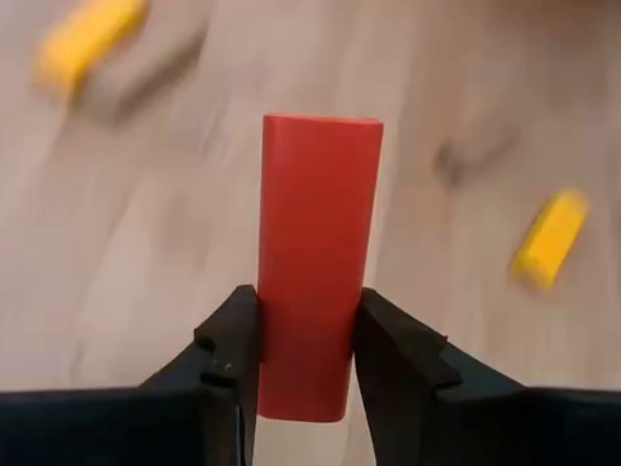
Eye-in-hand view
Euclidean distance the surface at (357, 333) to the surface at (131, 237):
0.15m
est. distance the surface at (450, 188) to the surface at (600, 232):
0.13m
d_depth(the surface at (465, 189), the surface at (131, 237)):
0.09m
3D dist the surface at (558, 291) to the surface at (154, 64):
0.30m
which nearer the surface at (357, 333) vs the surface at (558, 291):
the surface at (357, 333)
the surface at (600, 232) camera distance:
0.33m
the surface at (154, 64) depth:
0.24m
